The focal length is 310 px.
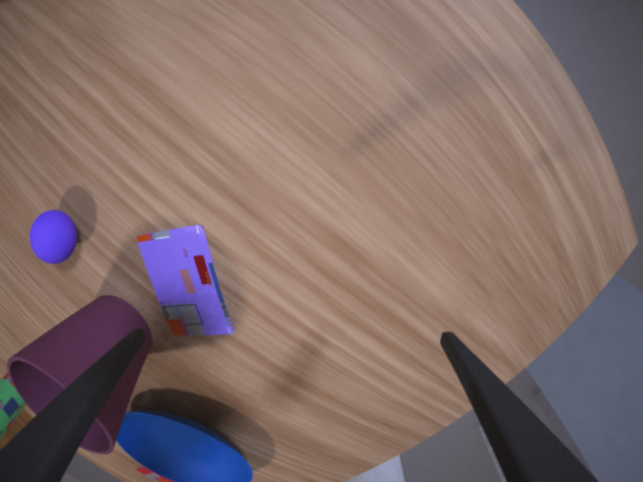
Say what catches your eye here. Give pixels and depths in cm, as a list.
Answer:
- card (186, 281): 20.3 cm
- ball (53, 236): 15.6 cm
- bowl (181, 449): 28.3 cm
- cup (74, 356): 13.5 cm

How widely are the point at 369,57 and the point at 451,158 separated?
77mm

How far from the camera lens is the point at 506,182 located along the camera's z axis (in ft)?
0.59

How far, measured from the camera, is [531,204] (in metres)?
0.18

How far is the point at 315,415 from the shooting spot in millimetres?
255

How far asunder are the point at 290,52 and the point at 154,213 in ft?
0.43

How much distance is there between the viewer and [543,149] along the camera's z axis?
170 mm

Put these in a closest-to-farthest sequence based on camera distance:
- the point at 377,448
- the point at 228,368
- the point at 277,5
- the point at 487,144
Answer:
the point at 277,5
the point at 487,144
the point at 228,368
the point at 377,448

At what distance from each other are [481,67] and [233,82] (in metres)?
0.15

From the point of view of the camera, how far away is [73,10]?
128 millimetres

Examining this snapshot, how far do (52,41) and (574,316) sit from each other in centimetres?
50.3

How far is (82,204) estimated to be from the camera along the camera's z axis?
181 millimetres

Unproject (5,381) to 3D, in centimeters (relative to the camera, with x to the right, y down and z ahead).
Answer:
(-44.0, 19.5, 23.8)

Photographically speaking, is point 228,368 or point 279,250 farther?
point 228,368

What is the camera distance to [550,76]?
0.494ft

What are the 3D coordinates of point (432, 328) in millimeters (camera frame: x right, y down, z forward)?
(84, 67, 219)

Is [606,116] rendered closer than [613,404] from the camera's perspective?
No

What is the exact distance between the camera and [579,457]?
921mm
